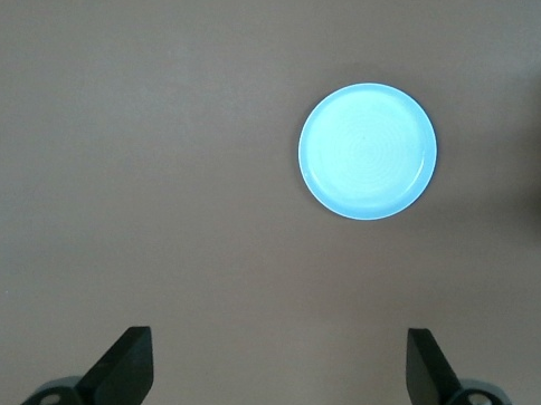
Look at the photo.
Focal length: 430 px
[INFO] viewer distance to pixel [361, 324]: 64.6 cm
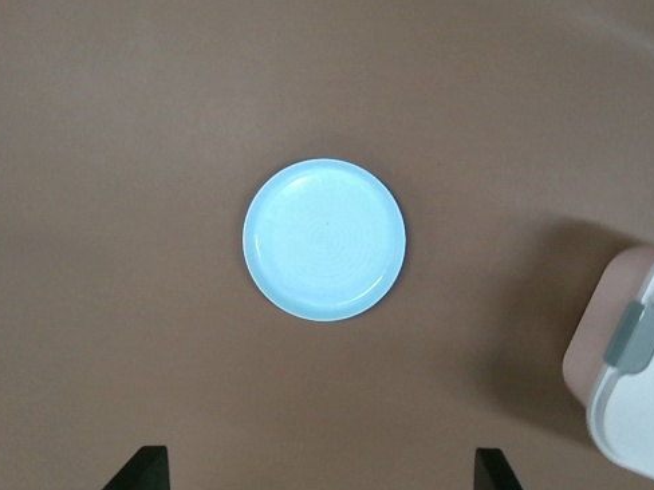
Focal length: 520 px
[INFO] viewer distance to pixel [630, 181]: 59.0 cm
